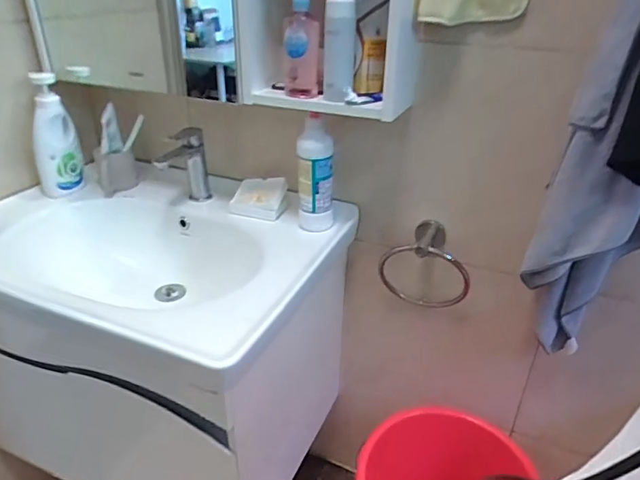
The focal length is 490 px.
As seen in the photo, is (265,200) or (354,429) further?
(354,429)

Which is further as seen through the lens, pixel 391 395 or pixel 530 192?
pixel 391 395

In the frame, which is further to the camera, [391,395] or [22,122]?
[391,395]

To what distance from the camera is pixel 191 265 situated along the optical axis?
104.8 centimetres

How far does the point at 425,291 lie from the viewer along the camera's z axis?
981 mm

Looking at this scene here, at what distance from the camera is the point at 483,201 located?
89.8 cm

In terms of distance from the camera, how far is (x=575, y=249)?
2.415ft

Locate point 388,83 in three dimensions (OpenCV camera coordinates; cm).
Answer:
(11.4, -25.9, 81.0)

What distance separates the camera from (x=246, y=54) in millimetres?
1003

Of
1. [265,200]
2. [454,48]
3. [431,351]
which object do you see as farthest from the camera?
[431,351]

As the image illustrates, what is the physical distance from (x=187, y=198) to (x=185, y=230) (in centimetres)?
6.8

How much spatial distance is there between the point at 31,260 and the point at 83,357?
0.333m

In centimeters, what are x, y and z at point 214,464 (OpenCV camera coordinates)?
(-22.4, 47.4, 103.2)

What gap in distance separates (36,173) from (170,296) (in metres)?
0.426

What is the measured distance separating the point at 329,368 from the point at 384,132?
57.7cm

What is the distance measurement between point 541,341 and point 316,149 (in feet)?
1.802

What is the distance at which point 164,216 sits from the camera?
3.393 feet

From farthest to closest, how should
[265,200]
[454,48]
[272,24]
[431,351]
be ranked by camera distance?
[431,351], [265,200], [272,24], [454,48]

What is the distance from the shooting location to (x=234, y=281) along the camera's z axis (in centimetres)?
104.5

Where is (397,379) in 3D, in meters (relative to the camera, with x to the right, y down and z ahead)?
(0.194, 0.351, 1.224)

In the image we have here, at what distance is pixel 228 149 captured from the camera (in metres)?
1.024

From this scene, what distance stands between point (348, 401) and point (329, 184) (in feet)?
1.948

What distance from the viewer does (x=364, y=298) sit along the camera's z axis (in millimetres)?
1107
